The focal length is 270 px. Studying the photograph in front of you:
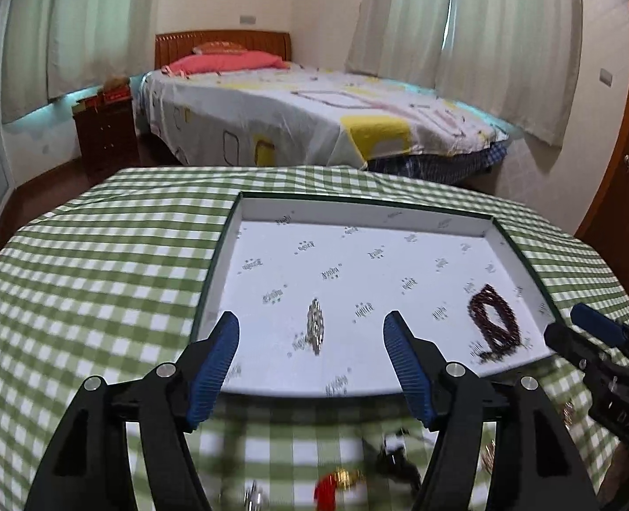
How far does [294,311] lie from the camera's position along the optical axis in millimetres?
212

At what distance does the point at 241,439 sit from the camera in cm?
13.4

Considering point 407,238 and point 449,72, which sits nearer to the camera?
point 407,238

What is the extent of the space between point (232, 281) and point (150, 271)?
3.36 inches

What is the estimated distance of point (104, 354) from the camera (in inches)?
6.04

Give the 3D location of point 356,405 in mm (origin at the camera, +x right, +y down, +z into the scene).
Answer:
(27, 99, 158)

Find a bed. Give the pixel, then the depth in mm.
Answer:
(312, 110), 481 mm

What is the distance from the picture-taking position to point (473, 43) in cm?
101.4

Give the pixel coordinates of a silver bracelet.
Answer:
(315,326)

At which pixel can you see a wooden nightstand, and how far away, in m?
(107, 134), 1.316 m

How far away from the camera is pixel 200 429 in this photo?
0.133 m

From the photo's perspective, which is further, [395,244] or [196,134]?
[196,134]

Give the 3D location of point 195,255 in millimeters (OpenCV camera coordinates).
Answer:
(-116, 1, 247)

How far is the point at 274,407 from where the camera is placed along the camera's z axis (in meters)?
0.153

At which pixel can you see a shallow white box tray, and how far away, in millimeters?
(444, 211), 303 millimeters

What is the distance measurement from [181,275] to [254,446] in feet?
0.524

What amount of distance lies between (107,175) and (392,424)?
6.534ft

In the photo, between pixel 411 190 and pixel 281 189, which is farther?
pixel 411 190

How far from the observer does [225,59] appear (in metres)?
1.489

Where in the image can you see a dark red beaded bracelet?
(495, 317)

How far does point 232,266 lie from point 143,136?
2.200m

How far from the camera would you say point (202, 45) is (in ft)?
4.954
